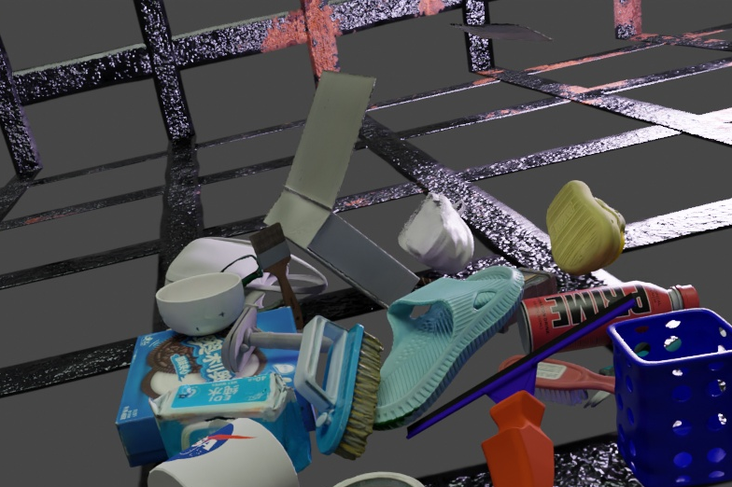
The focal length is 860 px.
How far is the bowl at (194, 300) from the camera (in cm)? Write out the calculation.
Opposite edges: (156, 304), (244, 304)
True span across the line of sight ≈ 10.5 cm
Apparent span = 244 - 156 = 88 px
Distance from the camera = focal length · true span / apparent span = 860 · 10.5 / 88 = 102.6 cm
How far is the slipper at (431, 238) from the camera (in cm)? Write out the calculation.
Opposite edges: (411, 214), (471, 259)
True span across the line of sight ≈ 11.0 cm
Apparent span = √((471 - 411)² + (259 - 214)²) = 75 px
Distance from the camera = focal length · true span / apparent span = 860 · 11.0 / 75 = 126.1 cm
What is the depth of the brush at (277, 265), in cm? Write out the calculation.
Opposite edges: (264, 227), (300, 330)
True span across the line of sight ≈ 13.8 cm
Apparent span = √((300 - 264)² + (330 - 227)²) = 109 px
Distance from the camera = focal length · true span / apparent span = 860 · 13.8 / 109 = 108.9 cm
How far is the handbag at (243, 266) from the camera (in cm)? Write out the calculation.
Opposite edges: (175, 257), (327, 286)
True span across the line of sight ≈ 22.1 cm
Apparent span = √((327 - 175)² + (286 - 257)²) = 155 px
Distance from the camera = focal length · true span / apparent span = 860 · 22.1 / 155 = 122.6 cm
